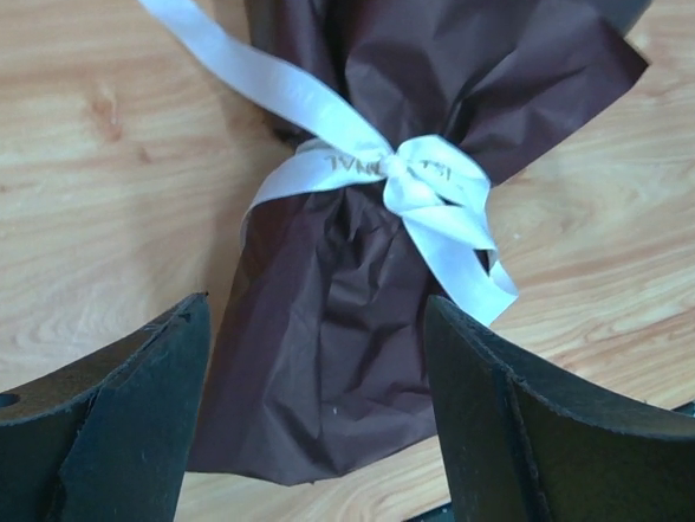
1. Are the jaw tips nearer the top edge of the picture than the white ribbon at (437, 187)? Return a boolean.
false
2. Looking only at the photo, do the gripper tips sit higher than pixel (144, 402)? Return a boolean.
true
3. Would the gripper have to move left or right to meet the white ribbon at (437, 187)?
right
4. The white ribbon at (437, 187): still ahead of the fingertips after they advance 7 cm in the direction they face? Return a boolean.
true
